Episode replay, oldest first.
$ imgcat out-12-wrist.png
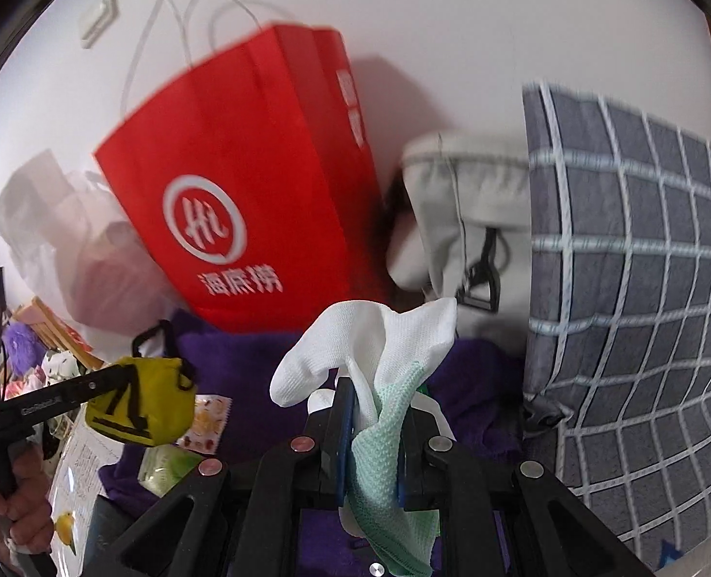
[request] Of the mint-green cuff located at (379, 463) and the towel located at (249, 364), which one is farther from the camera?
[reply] the towel
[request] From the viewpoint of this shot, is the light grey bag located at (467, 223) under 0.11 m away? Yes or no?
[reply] no
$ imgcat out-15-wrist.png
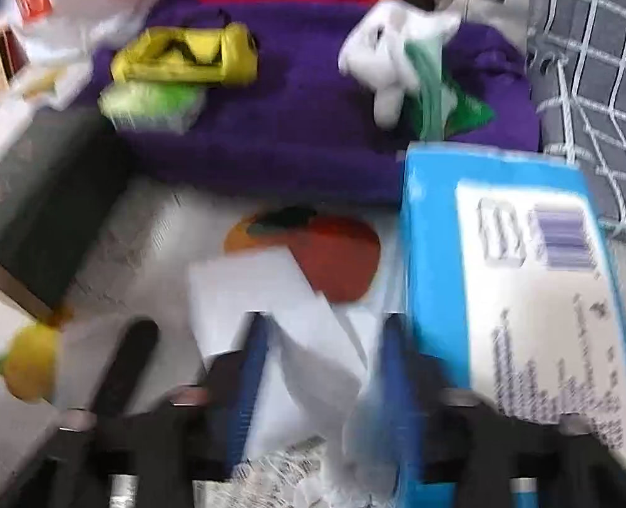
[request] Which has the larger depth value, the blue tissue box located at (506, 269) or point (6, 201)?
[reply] point (6, 201)
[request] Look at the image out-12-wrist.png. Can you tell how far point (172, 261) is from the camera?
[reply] 0.263 m
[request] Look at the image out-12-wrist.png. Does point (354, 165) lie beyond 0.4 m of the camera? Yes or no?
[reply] no
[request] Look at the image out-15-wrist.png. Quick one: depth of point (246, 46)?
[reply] 0.257 m
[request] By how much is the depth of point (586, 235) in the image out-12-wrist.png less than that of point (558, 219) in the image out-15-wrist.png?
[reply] 0.023 m
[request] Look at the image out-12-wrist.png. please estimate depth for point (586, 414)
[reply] 0.139 m
